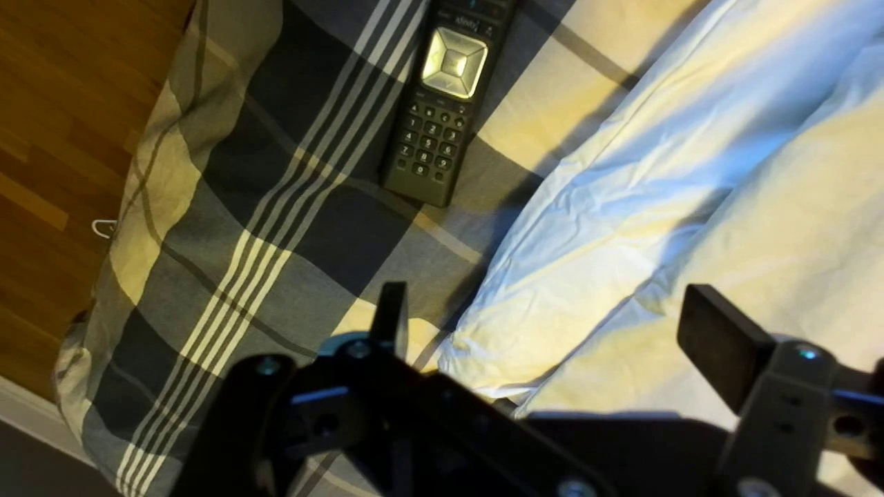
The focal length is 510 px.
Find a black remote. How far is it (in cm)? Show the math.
Pixel: (467, 23)
Opposite edges: (408, 80), (480, 104)
Span in pixels = √((480 - 408)² + (104 - 80)²) = 76 px
Physical span ≈ 4.5 cm
Distance from the camera = focal length × physical span / span in pixels = 510 × 4.5 / 76 = 30.2 cm
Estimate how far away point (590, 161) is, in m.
0.308
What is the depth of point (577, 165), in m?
0.313
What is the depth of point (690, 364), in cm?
31.3
